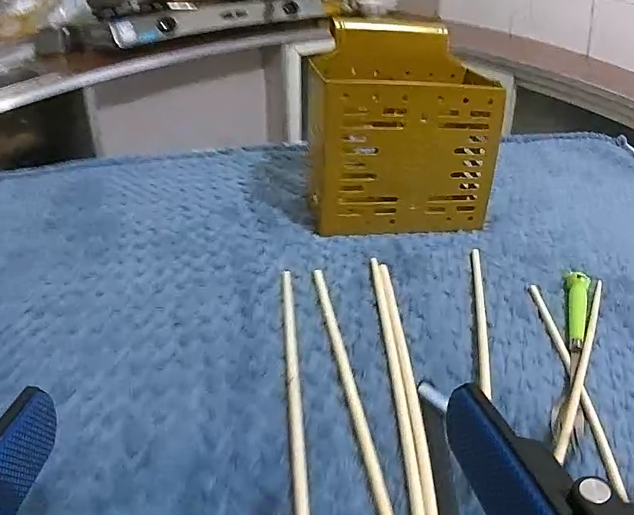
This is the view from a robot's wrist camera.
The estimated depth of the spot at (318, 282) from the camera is 33.5 cm.
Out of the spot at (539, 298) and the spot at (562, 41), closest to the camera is the spot at (539, 298).
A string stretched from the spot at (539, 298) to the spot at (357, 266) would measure 14.3 cm.
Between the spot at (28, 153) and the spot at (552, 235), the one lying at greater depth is the spot at (28, 153).
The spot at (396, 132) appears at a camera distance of 34.6 cm.
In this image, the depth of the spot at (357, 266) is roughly 35.7 cm.
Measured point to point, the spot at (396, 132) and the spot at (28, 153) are 96.3 cm apart.
